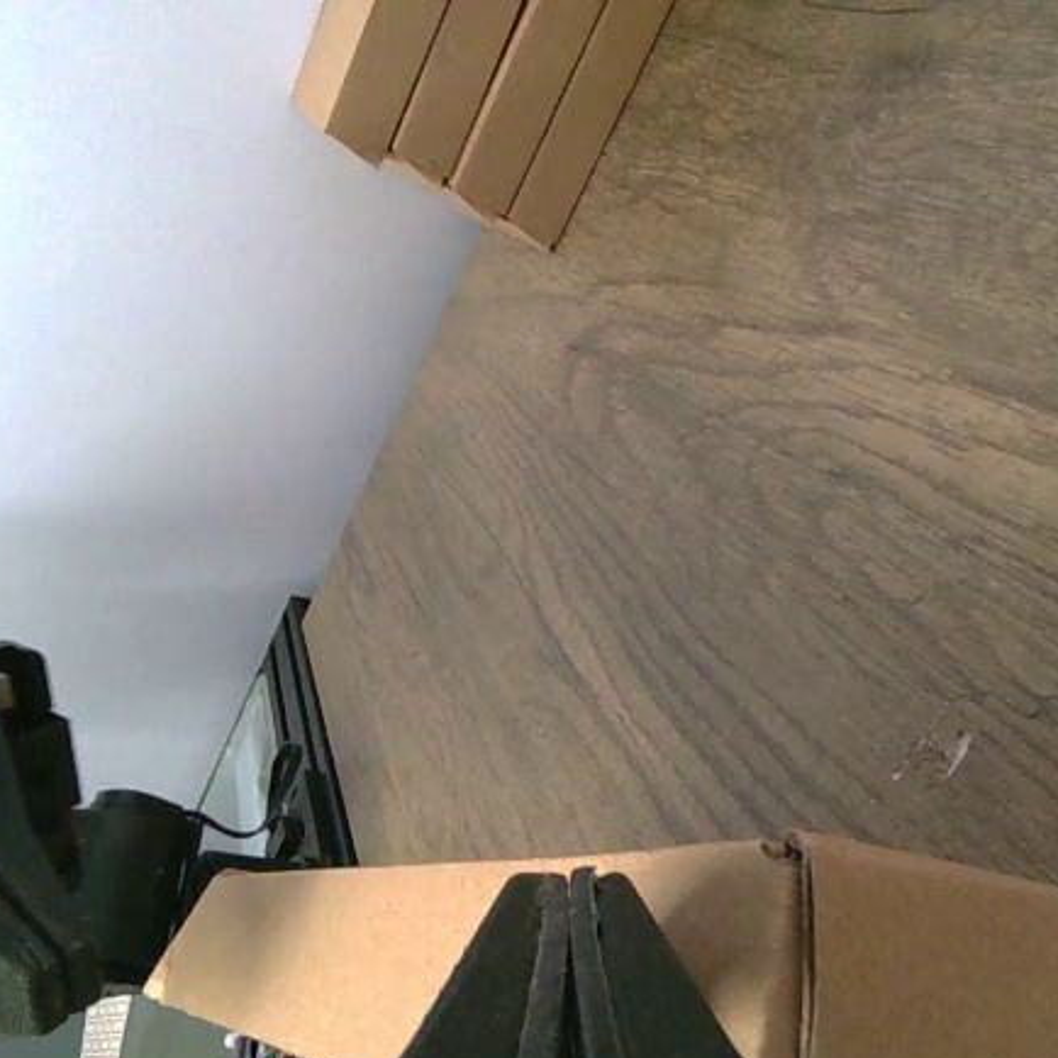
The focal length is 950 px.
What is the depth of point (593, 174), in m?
0.491
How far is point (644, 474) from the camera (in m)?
0.370
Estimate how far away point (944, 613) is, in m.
0.236
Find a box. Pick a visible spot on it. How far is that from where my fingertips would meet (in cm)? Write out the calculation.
Where the fingertips would meet: at (569, 928), depth ≈ 9.5 cm
Box: at (452, 49), depth ≈ 44.5 cm
Forward = object depth − fingertip depth = 44.5 − 9.5 = 35.0 cm
Right of the fingertips ≈ -4.9 cm
Down from the fingertips ≈ -28.7 cm
Distance = √(forward² + right² + down²) = √(35.0² + (-4.9)² + (-28.7)²) = 45.5 cm
